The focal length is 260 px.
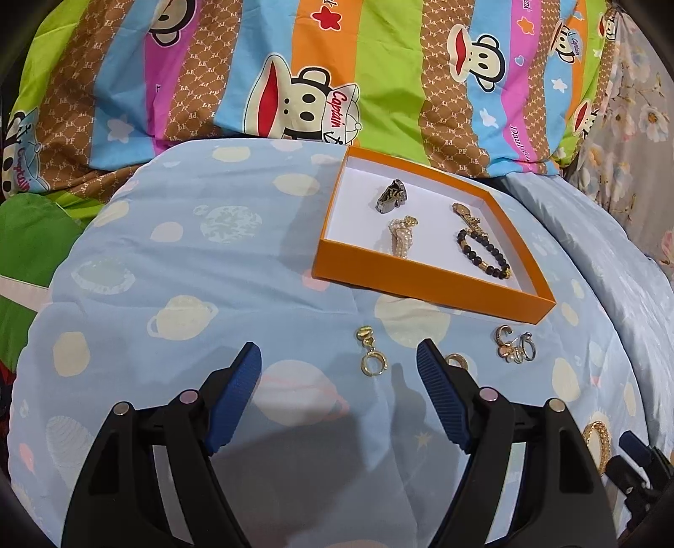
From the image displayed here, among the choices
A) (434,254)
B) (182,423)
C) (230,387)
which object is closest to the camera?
(182,423)

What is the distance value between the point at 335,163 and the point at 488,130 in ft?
1.46

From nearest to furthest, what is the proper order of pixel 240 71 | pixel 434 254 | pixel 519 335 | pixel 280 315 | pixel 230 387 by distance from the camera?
pixel 230 387 → pixel 280 315 → pixel 519 335 → pixel 434 254 → pixel 240 71

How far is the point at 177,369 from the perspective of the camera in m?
0.11

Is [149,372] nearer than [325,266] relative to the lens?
Yes

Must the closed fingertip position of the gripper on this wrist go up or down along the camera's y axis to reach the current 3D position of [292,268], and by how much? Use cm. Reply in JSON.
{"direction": "up", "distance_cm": 3.8}

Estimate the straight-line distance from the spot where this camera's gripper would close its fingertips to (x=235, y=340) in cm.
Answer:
5.5

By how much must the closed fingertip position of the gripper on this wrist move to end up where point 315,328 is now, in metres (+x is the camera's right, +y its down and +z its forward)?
(-0.012, -0.003, 0.018)

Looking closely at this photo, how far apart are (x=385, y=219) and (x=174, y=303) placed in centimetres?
19.3

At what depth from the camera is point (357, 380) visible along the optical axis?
0.13m

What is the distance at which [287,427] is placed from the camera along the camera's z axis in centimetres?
10.6

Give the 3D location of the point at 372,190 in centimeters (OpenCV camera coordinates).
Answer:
(4.0, -9.3, 27.9)

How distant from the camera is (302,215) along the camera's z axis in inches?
8.66

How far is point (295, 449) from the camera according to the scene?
3.91 inches

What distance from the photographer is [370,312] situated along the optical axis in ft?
0.54

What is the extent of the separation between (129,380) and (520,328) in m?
0.28

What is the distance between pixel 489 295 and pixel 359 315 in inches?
3.85

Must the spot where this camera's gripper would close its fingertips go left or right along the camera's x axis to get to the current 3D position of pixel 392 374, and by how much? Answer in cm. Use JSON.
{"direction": "right", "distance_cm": 3.1}

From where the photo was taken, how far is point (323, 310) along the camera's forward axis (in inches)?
6.21

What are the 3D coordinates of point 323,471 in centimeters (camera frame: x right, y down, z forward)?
(-0.6, 9.0, 9.4)

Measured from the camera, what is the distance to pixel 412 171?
1.009ft

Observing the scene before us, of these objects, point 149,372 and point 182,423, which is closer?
point 182,423

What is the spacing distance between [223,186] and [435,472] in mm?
283

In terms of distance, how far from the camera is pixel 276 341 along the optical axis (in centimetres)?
13.7

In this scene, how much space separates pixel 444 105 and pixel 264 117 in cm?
36.5

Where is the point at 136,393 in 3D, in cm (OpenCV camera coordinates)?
(-10.4, 6.2, 9.4)

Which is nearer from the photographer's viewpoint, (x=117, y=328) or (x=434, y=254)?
(x=117, y=328)
